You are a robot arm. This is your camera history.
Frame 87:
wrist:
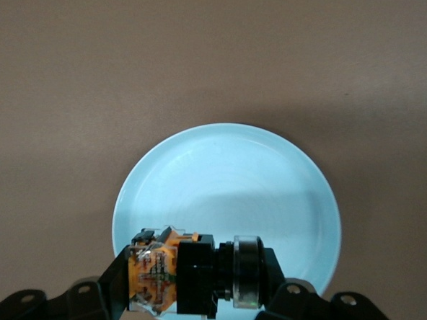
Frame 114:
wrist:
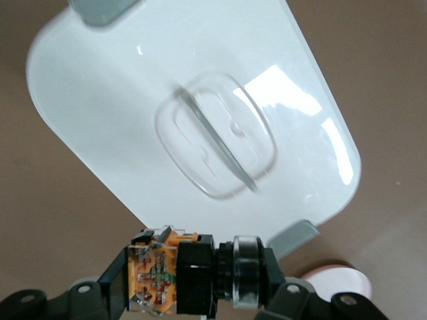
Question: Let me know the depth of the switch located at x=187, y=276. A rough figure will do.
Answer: From the lens, the switch located at x=187, y=276 is about 0.13 m away.

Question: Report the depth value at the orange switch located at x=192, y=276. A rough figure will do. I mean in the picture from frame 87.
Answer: Along the camera's viewing axis, the orange switch located at x=192, y=276 is 0.13 m out.

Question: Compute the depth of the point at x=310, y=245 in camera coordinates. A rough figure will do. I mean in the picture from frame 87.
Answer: The point at x=310, y=245 is at a depth of 0.23 m.

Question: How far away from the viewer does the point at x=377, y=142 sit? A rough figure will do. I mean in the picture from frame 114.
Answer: Measured from the camera, the point at x=377, y=142 is 0.47 m away.

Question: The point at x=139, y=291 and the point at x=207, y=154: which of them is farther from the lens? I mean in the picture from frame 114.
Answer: Of the pair the point at x=139, y=291 and the point at x=207, y=154, the one farther out is the point at x=207, y=154.

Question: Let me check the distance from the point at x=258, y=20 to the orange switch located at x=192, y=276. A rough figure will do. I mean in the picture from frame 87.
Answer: The estimated distance from the orange switch located at x=192, y=276 to the point at x=258, y=20 is 0.20 m.

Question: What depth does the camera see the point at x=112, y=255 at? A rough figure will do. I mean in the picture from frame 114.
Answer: In camera coordinates, the point at x=112, y=255 has a depth of 0.48 m.

